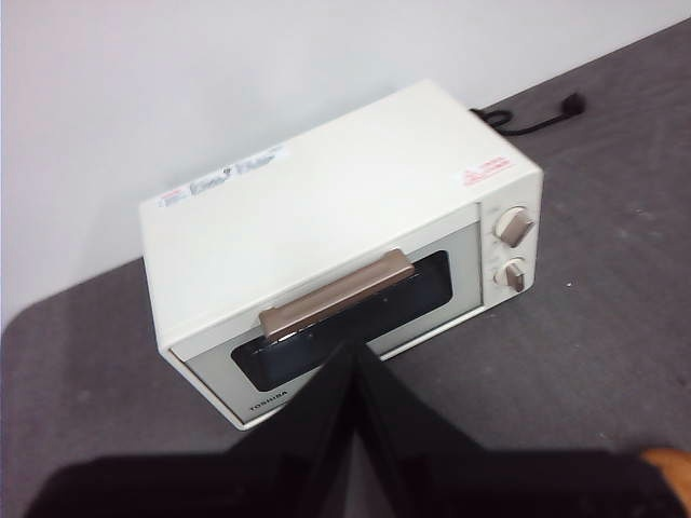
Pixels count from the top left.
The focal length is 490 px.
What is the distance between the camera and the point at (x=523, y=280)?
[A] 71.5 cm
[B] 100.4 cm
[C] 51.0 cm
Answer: C
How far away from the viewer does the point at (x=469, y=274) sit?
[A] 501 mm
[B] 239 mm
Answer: A
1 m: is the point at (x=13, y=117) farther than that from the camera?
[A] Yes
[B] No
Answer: B
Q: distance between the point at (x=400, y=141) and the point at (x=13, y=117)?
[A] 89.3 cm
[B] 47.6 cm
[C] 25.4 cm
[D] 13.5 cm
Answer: B
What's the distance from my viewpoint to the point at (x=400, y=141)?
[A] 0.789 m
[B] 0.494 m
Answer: B
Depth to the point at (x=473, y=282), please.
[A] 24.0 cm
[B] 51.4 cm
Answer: B
